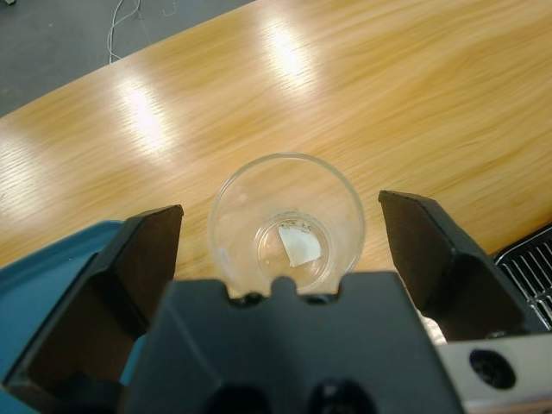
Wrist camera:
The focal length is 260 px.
Query: Is pixel (x=260, y=268) nearer to the point the photo was taken from than pixel (x=35, y=157)?
Result: yep
Query: distance from camera to pixel (x=229, y=46) (mm)? Leave out the unit.
Result: 258
Query: What distance separates pixel (x=239, y=34) from the camera (mm)? Leave out the unit.
Result: 261
Query: Estimate how far pixel (x=239, y=34) lies from pixel (x=229, y=46) in the physical scene. In mm, please. Leave out the unit.
Result: 17
Query: Say the depth of pixel (x=10, y=172). In mm, please. Leave out the unit.
Result: 246
Query: Tell me the distance from the viewpoint to pixel (x=511, y=93). In mm, please. Leave out the unit.
Result: 212
Query: Please tell me the depth of pixel (x=258, y=75) as seen from the camera. In mm, please. Leave out the unit.
Result: 244
